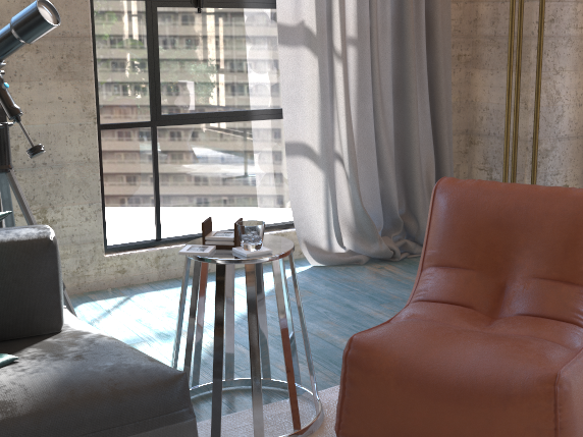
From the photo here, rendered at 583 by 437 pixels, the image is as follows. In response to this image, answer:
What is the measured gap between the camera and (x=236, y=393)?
10.9ft

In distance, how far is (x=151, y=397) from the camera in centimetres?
252

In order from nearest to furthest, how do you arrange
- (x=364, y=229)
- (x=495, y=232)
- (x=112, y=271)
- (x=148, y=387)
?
(x=148, y=387) < (x=495, y=232) < (x=112, y=271) < (x=364, y=229)

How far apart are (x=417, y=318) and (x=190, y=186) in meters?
2.12

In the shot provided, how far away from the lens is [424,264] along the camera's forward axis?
10.8 ft

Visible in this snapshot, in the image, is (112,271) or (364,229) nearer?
(112,271)

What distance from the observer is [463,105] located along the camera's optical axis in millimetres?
5600

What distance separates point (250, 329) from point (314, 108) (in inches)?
88.9

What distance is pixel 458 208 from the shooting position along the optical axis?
3209 mm

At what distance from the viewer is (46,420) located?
2.38 m

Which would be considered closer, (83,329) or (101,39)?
(83,329)

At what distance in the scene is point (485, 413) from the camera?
102 inches

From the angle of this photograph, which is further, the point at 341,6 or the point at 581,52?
the point at 581,52

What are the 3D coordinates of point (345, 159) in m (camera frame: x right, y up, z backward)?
(0.29, 0.32, -4.90)

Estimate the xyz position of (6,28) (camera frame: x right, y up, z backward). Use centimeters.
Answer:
(-107, 72, -350)

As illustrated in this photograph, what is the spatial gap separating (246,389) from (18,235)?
40.0 inches

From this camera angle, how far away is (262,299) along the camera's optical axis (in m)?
3.22

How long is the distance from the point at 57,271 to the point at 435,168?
2927mm

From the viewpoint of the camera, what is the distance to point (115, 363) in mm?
2602

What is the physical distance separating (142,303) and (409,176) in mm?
1682

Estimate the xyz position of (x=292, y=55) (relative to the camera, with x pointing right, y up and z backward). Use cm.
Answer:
(0, 86, -479)

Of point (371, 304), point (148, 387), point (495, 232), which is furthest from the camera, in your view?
point (371, 304)

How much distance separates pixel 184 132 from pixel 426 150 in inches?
54.6
